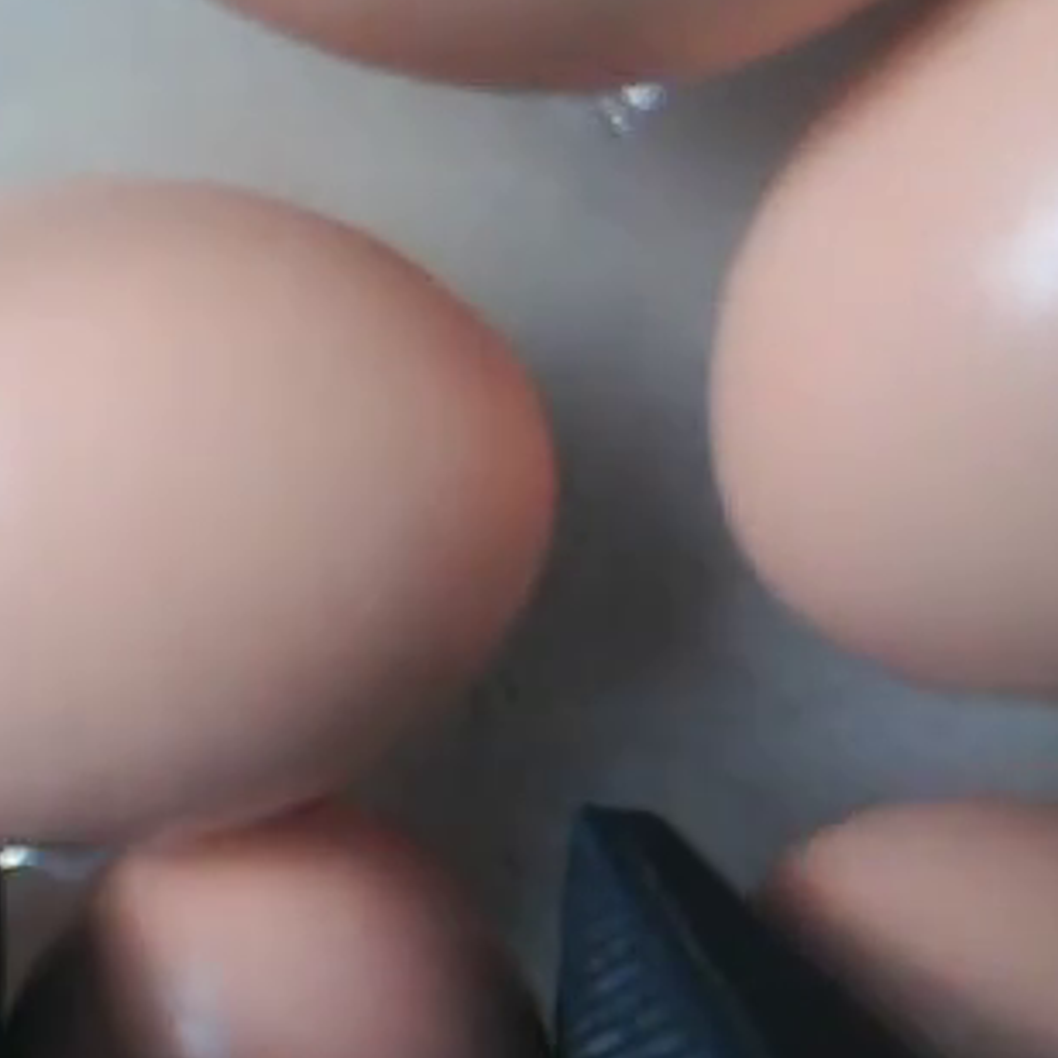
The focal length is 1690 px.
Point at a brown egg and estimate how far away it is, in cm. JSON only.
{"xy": [80, 513], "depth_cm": 8.5}
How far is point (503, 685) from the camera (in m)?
0.147
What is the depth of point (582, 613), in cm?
14.4
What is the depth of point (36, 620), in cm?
8.6
